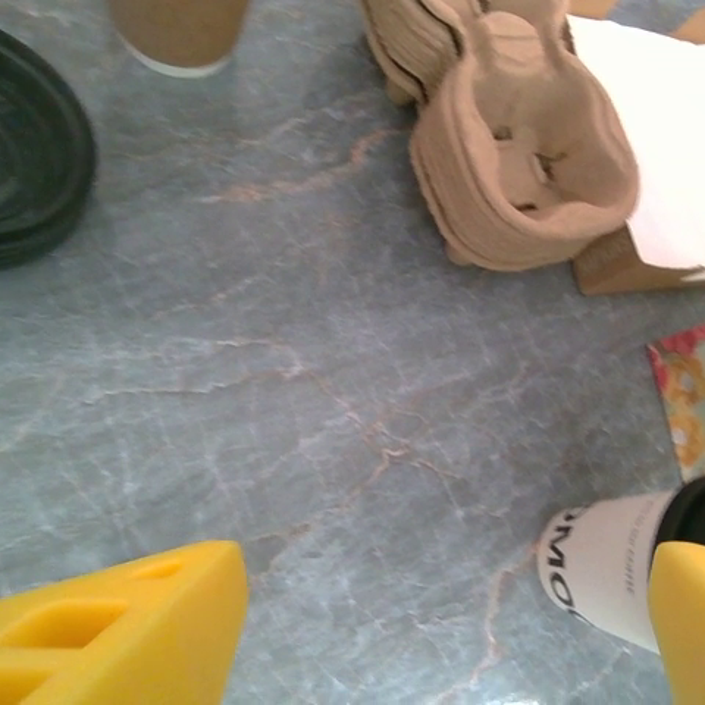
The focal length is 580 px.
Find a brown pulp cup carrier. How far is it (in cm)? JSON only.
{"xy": [523, 157], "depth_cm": 33.5}
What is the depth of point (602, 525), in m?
0.287
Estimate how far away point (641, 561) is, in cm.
24.7
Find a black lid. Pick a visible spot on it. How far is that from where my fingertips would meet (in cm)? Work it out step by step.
Where the fingertips would meet: pixel (446, 567), depth ~ 9.4 cm
Black lid: pixel (37, 154), depth ~ 24.2 cm
Ahead = object depth - fingertip depth = 24.2 - 9.4 = 14.8 cm
Right of the fingertips ~ -17.1 cm
Down from the fingertips ~ -11.9 cm
Total distance = sqrt(ahead**2 + right**2 + down**2) = sqrt(14.8**2 + (-17.1)**2 + (-11.9)**2) = 25.6 cm
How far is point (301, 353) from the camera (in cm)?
30.8
